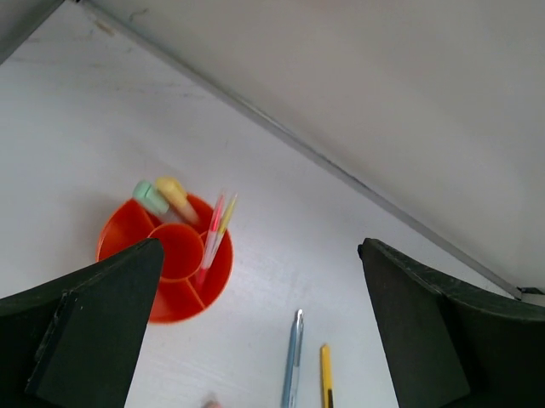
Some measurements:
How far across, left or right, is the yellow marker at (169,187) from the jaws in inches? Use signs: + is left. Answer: +4.0
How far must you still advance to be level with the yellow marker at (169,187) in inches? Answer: 6.0
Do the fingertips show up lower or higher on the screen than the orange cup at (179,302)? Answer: higher
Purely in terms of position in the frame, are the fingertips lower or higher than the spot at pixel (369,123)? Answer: lower
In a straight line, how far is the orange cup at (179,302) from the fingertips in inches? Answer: 10.7
